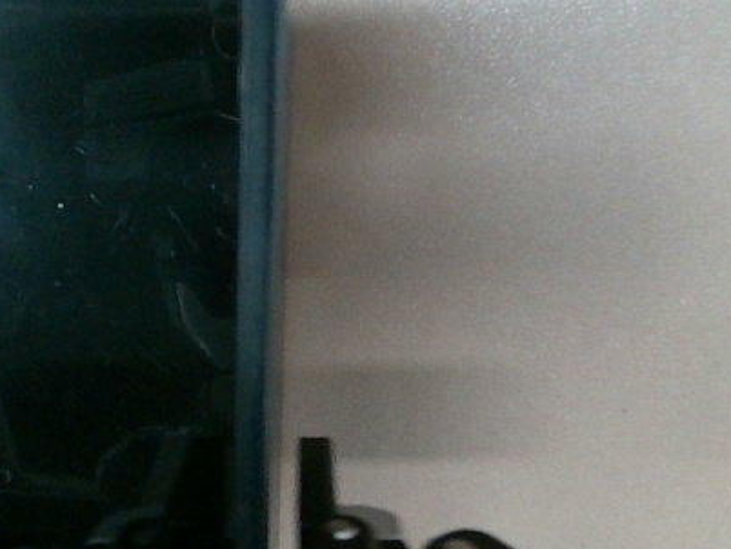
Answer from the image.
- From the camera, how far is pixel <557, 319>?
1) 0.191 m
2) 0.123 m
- 1)
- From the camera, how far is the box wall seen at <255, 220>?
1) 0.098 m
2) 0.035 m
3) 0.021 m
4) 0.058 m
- 1)
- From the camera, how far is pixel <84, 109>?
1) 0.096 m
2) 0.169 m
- 2)
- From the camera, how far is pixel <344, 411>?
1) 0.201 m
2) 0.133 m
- 1)
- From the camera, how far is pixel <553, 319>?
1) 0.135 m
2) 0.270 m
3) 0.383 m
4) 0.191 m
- 4)
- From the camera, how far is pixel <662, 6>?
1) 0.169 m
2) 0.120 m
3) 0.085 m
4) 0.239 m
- 1)
